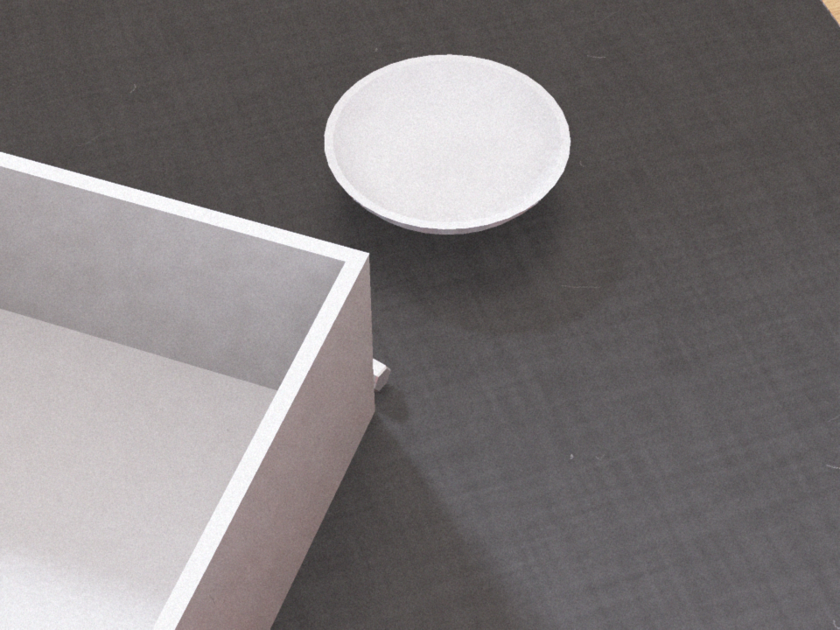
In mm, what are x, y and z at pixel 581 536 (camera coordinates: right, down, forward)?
(49, 67, 569)

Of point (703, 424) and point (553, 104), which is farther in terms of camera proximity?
point (553, 104)

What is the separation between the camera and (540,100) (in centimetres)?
66.4

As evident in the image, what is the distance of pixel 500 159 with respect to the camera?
0.666m

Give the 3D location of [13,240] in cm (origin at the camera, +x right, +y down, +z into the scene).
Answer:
(-12.7, -2.3, 59.2)

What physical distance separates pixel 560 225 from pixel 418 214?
4.9 centimetres

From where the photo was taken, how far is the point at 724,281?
634mm

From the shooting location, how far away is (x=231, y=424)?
593 millimetres

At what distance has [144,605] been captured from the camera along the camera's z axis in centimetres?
55.1

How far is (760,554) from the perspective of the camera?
56.5 centimetres

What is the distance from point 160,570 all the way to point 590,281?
176 mm

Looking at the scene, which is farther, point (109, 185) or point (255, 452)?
point (109, 185)

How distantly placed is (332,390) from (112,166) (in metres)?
0.168

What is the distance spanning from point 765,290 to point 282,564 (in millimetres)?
195

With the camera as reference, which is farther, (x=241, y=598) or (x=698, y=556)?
(x=698, y=556)

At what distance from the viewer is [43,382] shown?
1.982 feet

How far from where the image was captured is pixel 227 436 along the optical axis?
1.936 feet
